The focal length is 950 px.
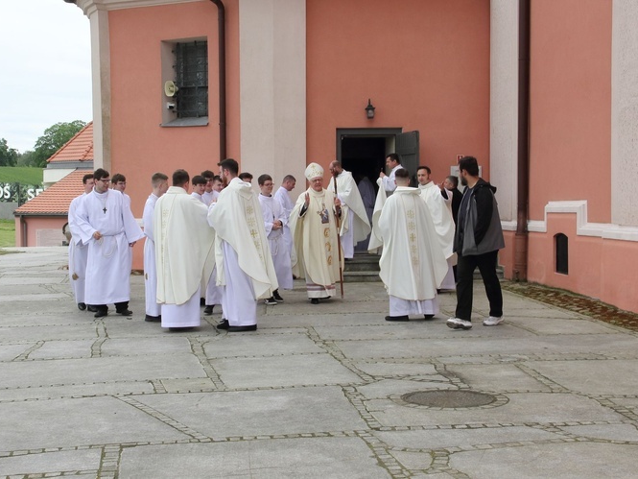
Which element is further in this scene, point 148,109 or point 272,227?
point 148,109

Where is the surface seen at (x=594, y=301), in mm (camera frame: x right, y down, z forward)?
(3693, 836, 12692)

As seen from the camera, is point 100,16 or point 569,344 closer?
point 569,344

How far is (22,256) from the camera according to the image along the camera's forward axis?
27.7 meters

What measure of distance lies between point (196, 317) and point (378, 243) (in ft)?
13.2

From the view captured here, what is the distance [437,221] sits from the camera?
14.8 metres

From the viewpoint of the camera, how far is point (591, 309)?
39.3 ft

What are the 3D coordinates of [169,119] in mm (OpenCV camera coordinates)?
(-2980, -2388, 18942)

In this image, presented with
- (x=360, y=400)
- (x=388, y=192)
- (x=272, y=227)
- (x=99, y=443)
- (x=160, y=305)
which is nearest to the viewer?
(x=99, y=443)

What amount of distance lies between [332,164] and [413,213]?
156 inches

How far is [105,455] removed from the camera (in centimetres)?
539

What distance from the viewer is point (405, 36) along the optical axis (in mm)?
17342

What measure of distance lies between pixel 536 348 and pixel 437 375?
5.57 ft

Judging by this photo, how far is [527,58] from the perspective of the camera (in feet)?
52.2

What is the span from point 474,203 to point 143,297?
249 inches

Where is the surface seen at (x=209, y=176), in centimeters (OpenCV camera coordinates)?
(-158, -91, 1370)

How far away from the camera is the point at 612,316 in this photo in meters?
11.3

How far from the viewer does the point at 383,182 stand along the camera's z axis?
16.7 meters

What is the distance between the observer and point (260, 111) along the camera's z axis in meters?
17.4

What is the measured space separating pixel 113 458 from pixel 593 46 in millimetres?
10099

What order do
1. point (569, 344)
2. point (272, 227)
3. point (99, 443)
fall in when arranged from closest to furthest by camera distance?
point (99, 443) → point (569, 344) → point (272, 227)

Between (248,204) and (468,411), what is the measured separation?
526 centimetres

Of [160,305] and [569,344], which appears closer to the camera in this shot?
[569,344]
